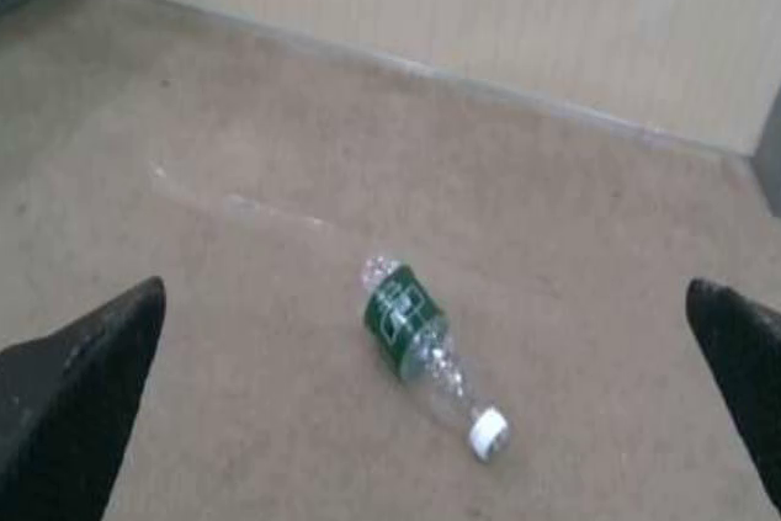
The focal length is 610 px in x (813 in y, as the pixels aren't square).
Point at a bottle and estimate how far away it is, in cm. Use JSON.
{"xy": [408, 324], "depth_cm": 51.0}
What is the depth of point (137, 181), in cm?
70.5
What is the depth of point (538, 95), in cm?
105.1
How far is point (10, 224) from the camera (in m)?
0.625
